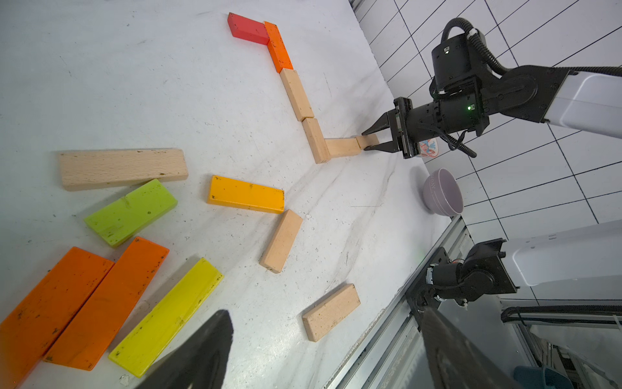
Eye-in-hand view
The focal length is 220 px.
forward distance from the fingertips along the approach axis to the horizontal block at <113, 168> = 12.4 centimetres.
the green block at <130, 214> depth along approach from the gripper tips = 10.5 centimetres.
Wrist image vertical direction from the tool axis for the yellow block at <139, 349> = Down.
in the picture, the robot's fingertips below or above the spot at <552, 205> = Below.
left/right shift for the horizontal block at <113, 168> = Left 18.8 centimetres.
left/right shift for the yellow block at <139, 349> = Left 14.4 centimetres.
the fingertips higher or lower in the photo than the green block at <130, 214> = Lower.
